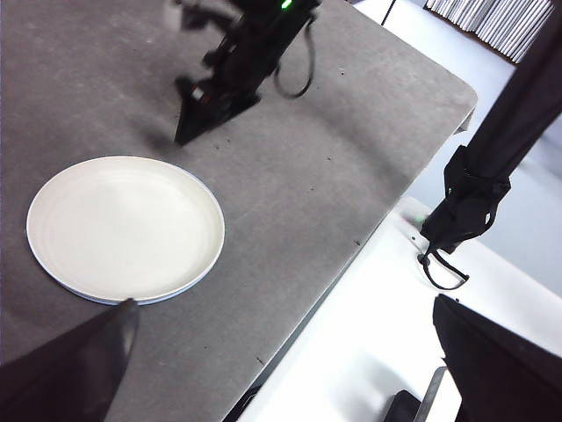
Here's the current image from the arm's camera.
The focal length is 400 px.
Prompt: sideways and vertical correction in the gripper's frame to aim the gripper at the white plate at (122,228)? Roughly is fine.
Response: 8 in to the left and 4 in down

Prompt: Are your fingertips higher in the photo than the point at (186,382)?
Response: yes

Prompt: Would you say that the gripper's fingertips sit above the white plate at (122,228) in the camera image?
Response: no

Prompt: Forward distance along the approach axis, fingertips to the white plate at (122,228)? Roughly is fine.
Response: 13 in

